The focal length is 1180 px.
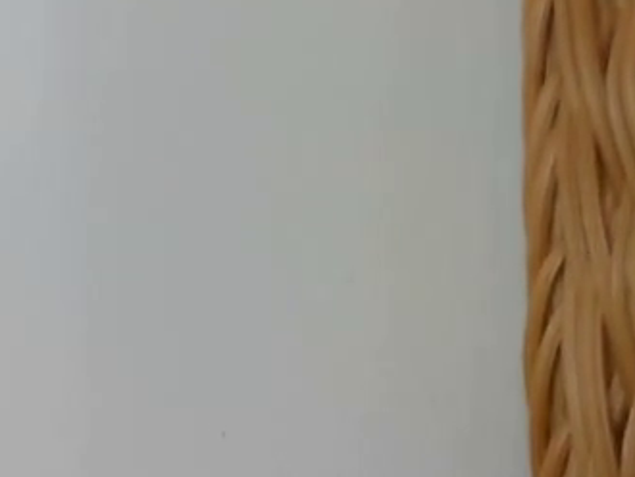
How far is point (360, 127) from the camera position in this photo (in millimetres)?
191

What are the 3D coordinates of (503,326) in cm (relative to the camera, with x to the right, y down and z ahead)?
(3.1, 1.5, 19.6)

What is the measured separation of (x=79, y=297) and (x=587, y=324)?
0.253 ft

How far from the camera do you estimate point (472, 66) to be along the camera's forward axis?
0.641 feet

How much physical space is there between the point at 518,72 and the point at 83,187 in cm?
7.4

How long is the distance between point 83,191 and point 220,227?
21 millimetres

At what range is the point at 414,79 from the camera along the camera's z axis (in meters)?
0.194

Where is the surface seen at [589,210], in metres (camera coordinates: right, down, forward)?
(0.030, -0.003, 0.128)

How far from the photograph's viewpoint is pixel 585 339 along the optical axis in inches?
5.05

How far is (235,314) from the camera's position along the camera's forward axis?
0.180m

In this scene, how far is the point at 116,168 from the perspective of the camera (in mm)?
176

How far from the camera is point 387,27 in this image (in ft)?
0.634

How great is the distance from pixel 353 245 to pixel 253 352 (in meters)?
0.024

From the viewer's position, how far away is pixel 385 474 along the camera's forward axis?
186 mm

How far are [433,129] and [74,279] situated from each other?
0.208 feet

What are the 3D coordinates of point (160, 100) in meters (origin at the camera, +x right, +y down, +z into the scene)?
(-0.024, -0.021, 0.180)

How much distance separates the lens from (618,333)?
0.403 ft
